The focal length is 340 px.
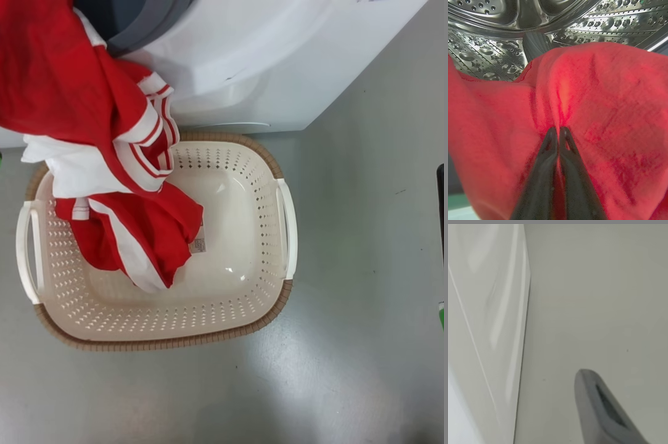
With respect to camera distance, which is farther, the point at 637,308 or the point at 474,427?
the point at 637,308

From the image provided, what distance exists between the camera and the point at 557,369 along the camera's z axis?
0.522m

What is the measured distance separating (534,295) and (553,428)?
0.895 ft

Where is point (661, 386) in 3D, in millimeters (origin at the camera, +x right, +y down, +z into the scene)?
(137, 71, 497)

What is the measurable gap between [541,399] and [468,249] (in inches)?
11.08

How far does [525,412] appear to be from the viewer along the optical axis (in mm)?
475

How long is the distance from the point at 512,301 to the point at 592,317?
18.2 centimetres

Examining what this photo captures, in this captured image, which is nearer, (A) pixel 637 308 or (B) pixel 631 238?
(A) pixel 637 308

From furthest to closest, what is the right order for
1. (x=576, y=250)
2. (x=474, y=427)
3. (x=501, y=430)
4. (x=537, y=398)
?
(x=576, y=250), (x=537, y=398), (x=501, y=430), (x=474, y=427)

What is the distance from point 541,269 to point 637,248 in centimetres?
19.4

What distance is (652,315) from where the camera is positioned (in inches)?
23.22

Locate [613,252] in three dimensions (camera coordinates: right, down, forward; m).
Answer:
(0.110, -0.164, 0.713)

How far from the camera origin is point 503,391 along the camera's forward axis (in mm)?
377

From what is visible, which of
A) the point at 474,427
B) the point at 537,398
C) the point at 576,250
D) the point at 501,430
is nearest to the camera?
the point at 474,427

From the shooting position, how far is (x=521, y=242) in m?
0.561

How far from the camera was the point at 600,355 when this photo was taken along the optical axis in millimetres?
540

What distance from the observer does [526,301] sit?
59.3cm

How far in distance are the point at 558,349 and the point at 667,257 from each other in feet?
0.991

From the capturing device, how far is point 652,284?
0.642 metres

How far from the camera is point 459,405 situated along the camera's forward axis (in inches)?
9.94

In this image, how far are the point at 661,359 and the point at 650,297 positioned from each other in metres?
0.133

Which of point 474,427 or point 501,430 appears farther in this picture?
point 501,430

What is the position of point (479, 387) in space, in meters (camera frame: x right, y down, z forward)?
(-0.067, 0.046, 0.287)
